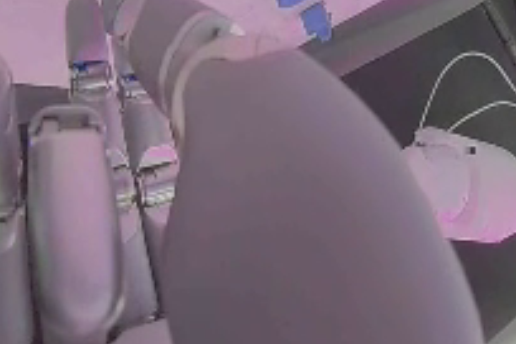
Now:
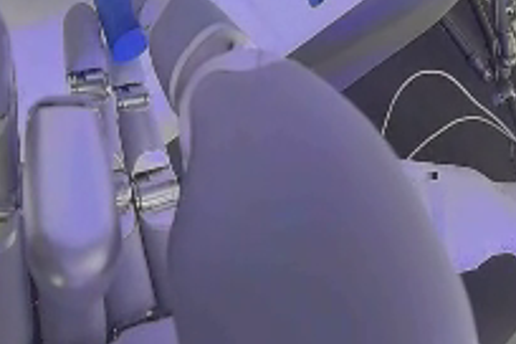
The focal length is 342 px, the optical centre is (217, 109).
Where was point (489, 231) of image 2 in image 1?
[514, 211]
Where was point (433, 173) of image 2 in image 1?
[471, 148]
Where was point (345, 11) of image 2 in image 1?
out of view
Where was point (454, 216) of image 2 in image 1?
[487, 190]
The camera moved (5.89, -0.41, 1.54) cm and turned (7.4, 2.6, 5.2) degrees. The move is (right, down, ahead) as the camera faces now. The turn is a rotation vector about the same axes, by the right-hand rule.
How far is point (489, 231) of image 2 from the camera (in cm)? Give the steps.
Match in image 1: (514, 211)
Lens distortion: too large to triangulate
Depth by eye ≈ 34.1 cm
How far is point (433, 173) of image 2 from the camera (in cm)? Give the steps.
Match in image 1: (471, 148)
Lens distortion: too large to triangulate
Depth by eye ≈ 36.7 cm
